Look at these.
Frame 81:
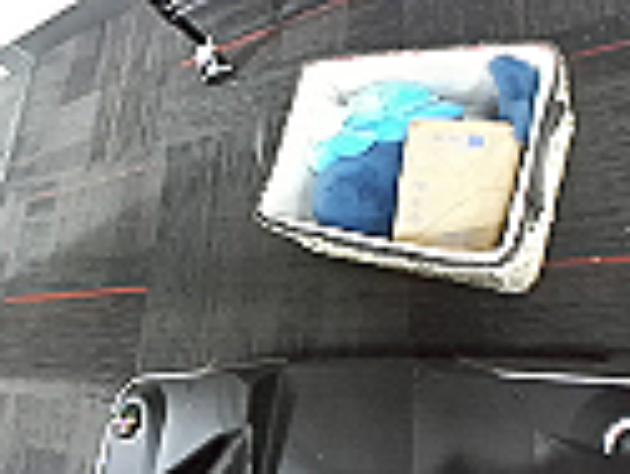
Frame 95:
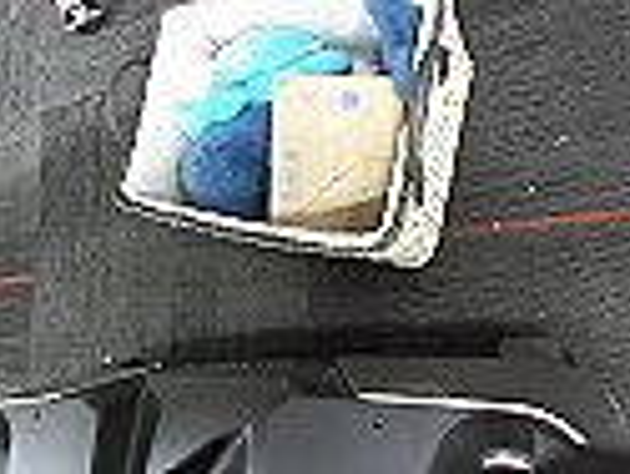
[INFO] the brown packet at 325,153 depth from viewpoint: 47.5 centimeters.
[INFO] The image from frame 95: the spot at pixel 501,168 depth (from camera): 54.3 centimeters.
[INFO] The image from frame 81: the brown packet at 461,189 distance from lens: 55.3 centimeters.
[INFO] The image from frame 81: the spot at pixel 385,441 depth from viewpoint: 44.2 centimeters.
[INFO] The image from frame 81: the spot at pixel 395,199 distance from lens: 63.0 centimeters.
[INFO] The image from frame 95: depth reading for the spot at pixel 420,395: 30.6 centimeters.
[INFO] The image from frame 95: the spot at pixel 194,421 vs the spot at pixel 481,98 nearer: The spot at pixel 194,421.
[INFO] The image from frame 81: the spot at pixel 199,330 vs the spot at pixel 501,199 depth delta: 36.6 centimeters.
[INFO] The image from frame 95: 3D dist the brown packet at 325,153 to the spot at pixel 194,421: 30.3 centimeters.
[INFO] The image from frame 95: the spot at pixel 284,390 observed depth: 39.8 centimeters.
